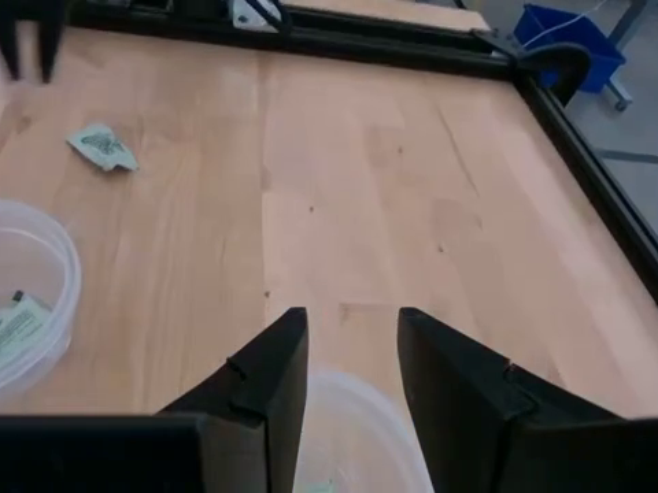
Point [22, 264] is how far from the camera? Reply in plain English.
24.3 cm from the camera.
Give an estimate of the distance between point [93, 28] and point [66, 189]. Reply in plain English.
They're about 22.2 cm apart.
How far back from the lens is point [93, 28]? Reply in plain English.
Maybe 42.2 cm.
Measure the straight-line distance from point [55, 80] to point [170, 236]. Reply in plain English.
About 20.0 cm, straight-line.
